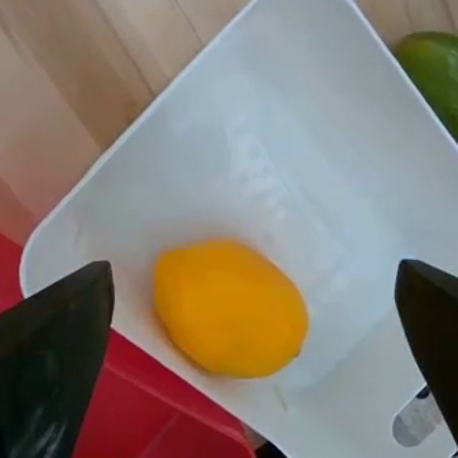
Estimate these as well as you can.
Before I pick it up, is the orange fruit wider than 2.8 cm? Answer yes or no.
yes
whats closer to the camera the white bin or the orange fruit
the orange fruit
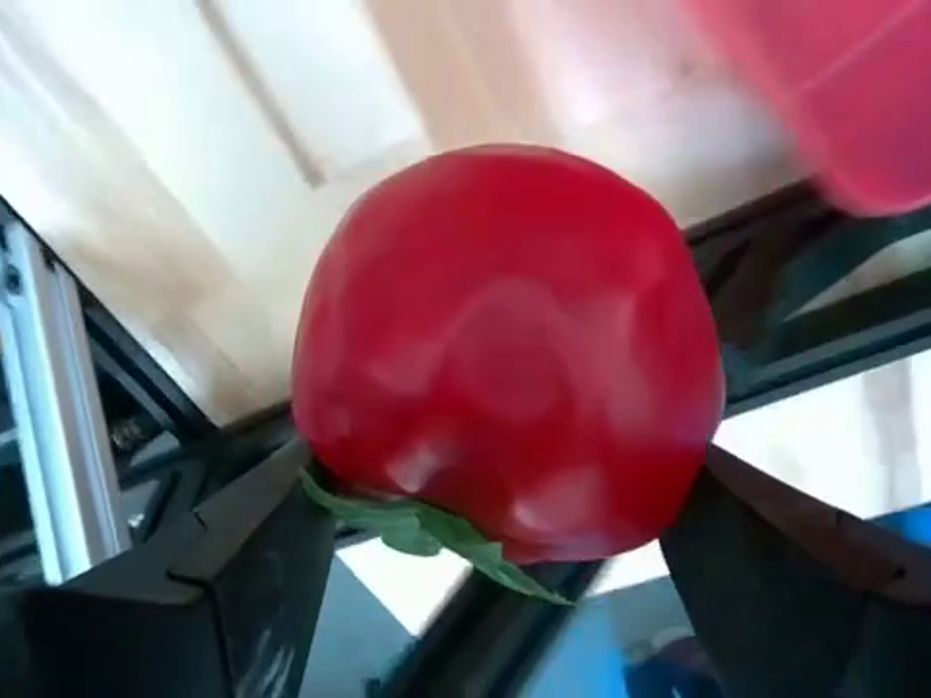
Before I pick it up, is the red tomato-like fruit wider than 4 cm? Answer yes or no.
yes
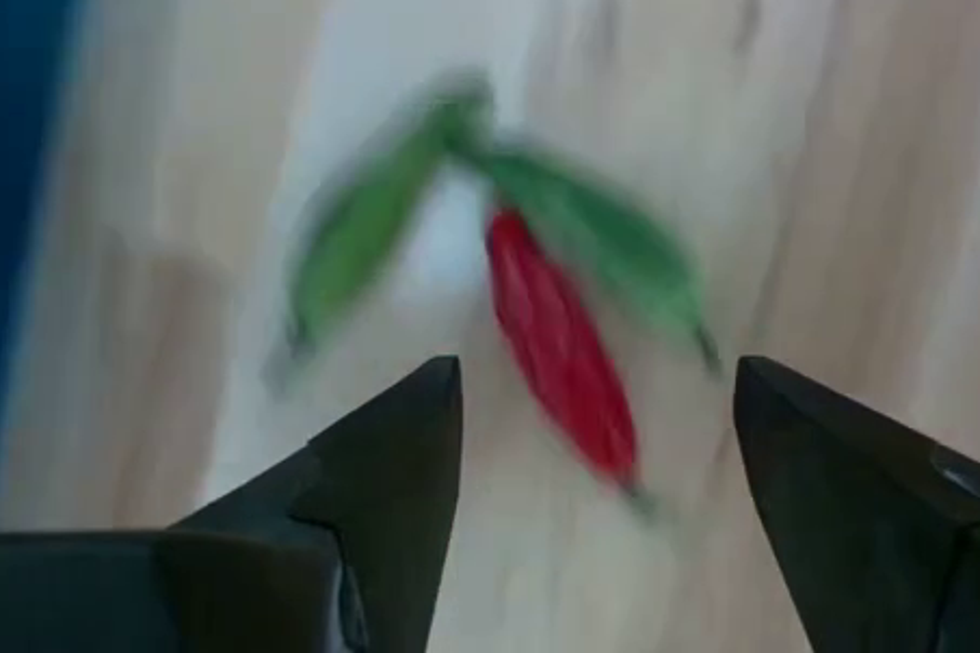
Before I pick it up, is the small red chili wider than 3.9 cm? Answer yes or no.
no
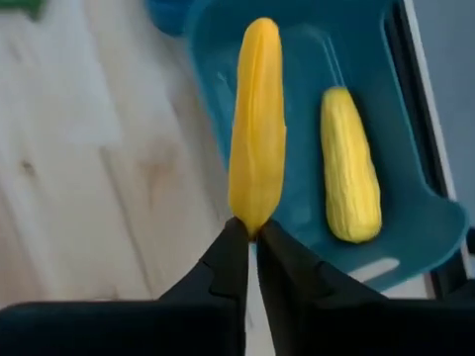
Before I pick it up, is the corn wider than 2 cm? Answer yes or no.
yes
